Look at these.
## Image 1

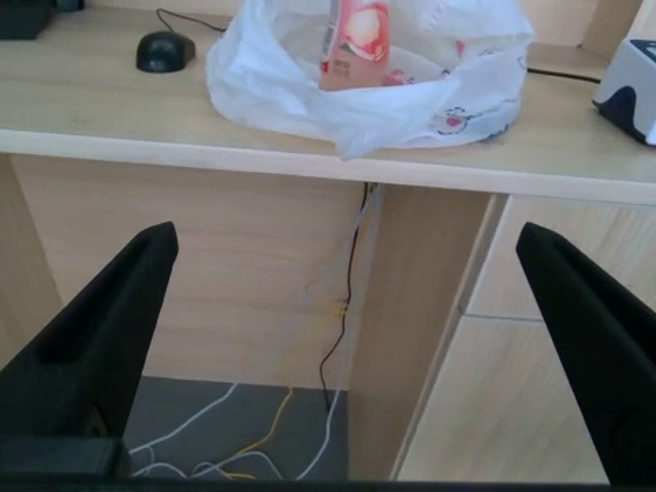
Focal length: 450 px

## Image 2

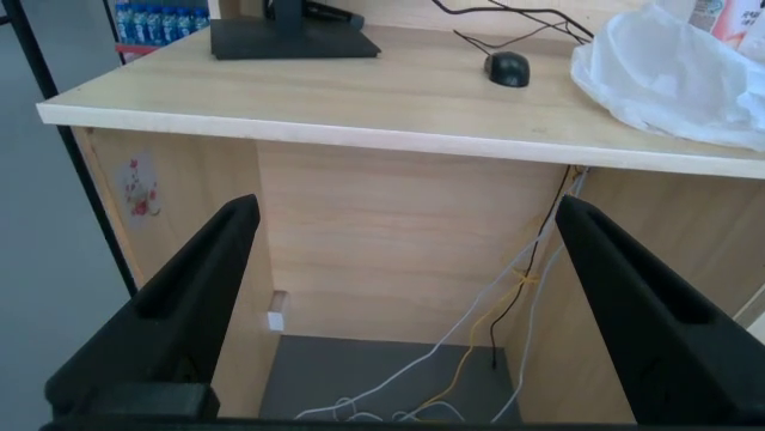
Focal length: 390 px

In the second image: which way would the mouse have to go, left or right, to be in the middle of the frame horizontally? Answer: left
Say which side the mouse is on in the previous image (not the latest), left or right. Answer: left
